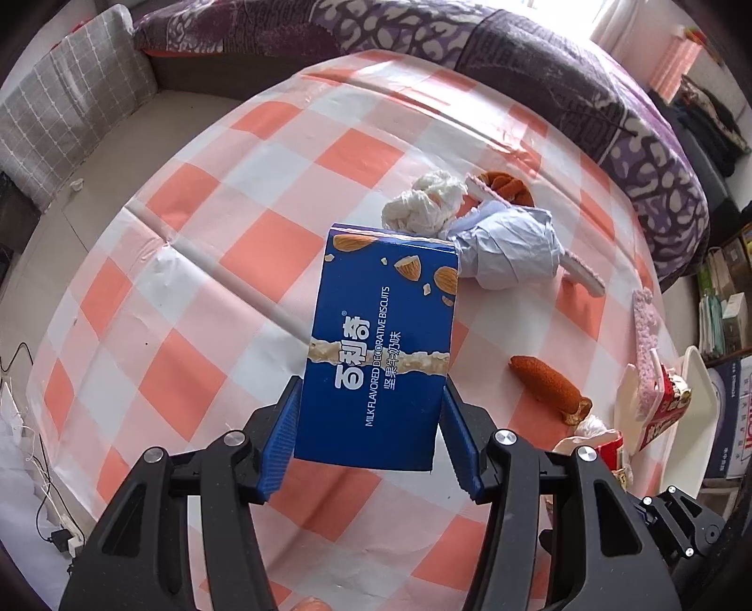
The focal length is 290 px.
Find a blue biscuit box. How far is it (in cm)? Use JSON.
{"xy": [377, 364], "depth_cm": 10.6}
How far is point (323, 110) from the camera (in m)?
0.23
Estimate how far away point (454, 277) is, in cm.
11.3
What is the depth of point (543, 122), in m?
0.28
